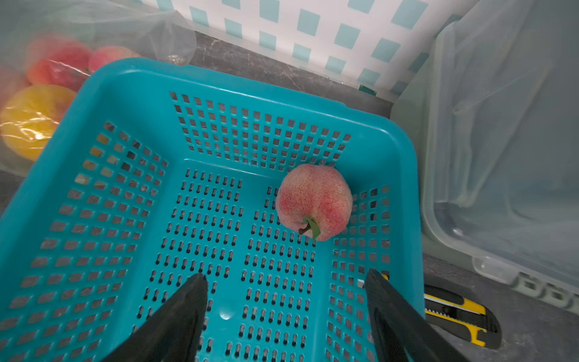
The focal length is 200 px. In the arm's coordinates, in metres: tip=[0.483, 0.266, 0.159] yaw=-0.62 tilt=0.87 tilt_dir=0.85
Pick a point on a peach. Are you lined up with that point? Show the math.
Peach: pixel (314, 202)
Spot straight below the gripper: (271, 277)
Error right in the picture ≈ 0.033 m
Error up in the picture ≈ 0.060 m
Picture right, in the arm's axes = (cos(yaw), sin(yaw)) = (cos(-0.62), sin(-0.62)) = (0.814, -0.581)
Picture up, in the arm's axes = (-sin(yaw), cos(yaw)) = (0.581, 0.814)
Move = error right × picture right + error up × picture up = 0.033 × (0.814, -0.581) + 0.060 × (0.581, 0.814) = (0.062, 0.030) m
Goal = tip + move = (0.483, 0.266) + (0.062, 0.030) = (0.545, 0.296) m
Distance to move = √(0.062² + 0.030²) = 0.069 m
Lined up (within 0.02 m)? 0.069 ≥ 0.02, so no
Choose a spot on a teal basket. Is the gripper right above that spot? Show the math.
Teal basket: pixel (125, 77)
Spot straight below the gripper: (271, 277)
Error right in the picture ≈ -0.129 m
Error up in the picture ≈ 0.140 m
Picture right, in the arm's axes = (cos(yaw), sin(yaw)) = (cos(-0.62), sin(-0.62)) = (0.814, -0.581)
Picture up, in the arm's axes = (-sin(yaw), cos(yaw)) = (0.581, 0.814)
Move = error right × picture right + error up × picture up = -0.129 × (0.814, -0.581) + 0.140 × (0.581, 0.814) = (-0.024, 0.189) m
Goal = tip + move = (0.483, 0.266) + (-0.024, 0.189) = (0.459, 0.455) m
Distance to move = √((-0.024)² + 0.189²) = 0.191 m
Lined up (within 0.02 m)? 0.191 ≥ 0.02, so no
